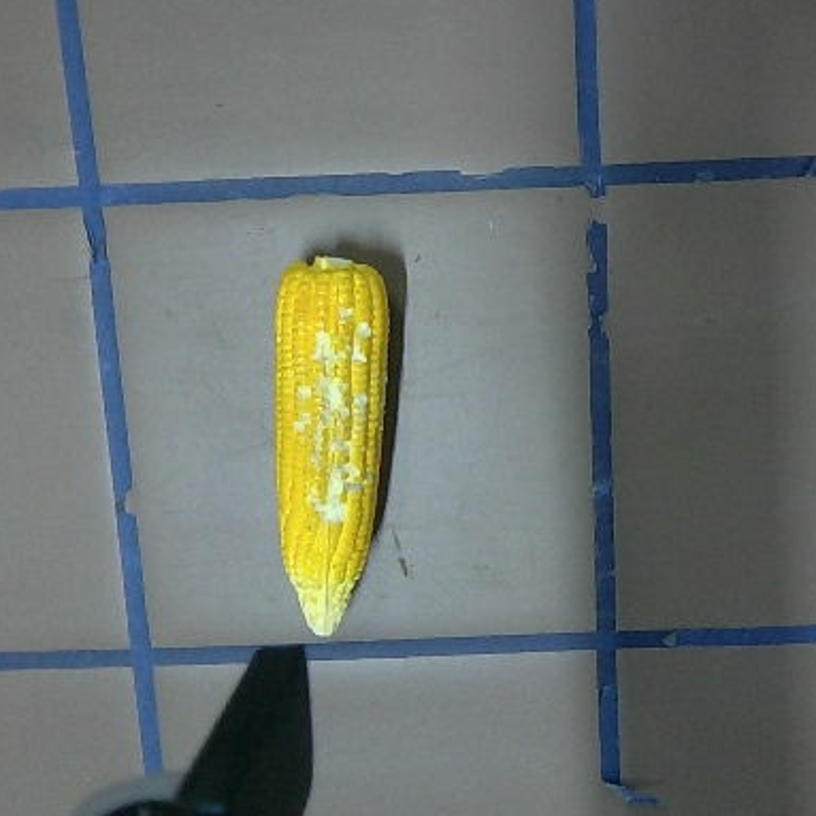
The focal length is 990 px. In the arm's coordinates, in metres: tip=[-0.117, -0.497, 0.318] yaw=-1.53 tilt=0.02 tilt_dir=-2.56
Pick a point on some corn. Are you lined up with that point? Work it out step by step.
Corn: pixel (333, 299)
Where the gripper would land: (550, 344)
Error right in the picture ~ -0.097 m
Error up in the picture ~ 0.030 m
Picture right, in the arm's axes = (cos(yaw), sin(yaw)) = (cos(-1.53), sin(-1.53)) = (0.041, -0.999)
Picture up, in the arm's axes = (-sin(yaw), cos(yaw)) = (0.999, 0.041)
Move = error right * picture right + error up * picture up = -0.097 * (0.041, -0.999) + 0.030 * (0.999, 0.041) = (0.026, 0.098) m
New position = tip + move = (-0.117, -0.497) + (0.026, 0.098) = (-0.091, -0.399) m
Distance to move = sqrt(0.026**2 + 0.098**2) = 0.101 m
Lined up (within 0.02 m)? 0.101 >= 0.02, so no
